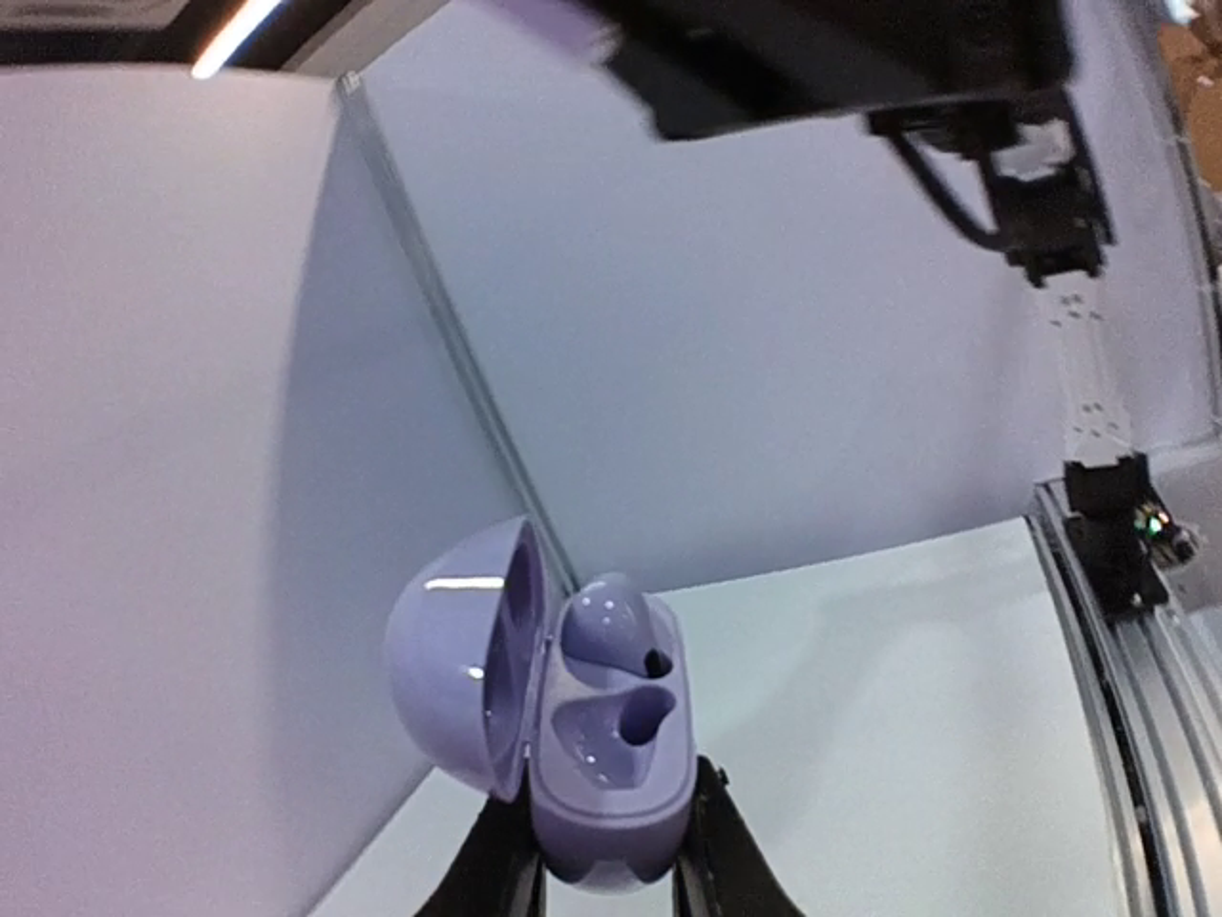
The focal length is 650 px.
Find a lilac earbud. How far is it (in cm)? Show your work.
Pixel: (608, 631)
Edges: (611, 667), (632, 585)
Size in pixels = sqrt((632 - 611)**2 + (667 - 585)**2) = 85 px
Actual size ~ 1.2 cm
Depth = focal length * actual size / size in pixels = 650 * 1.2 / 85 = 9.2 cm
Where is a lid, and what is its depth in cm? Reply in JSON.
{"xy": [464, 631], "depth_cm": 7.3}
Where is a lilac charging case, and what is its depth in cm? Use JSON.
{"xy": [493, 702], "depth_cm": 7.1}
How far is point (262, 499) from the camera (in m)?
0.634
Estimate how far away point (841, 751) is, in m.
0.500
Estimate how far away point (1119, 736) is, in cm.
35.9
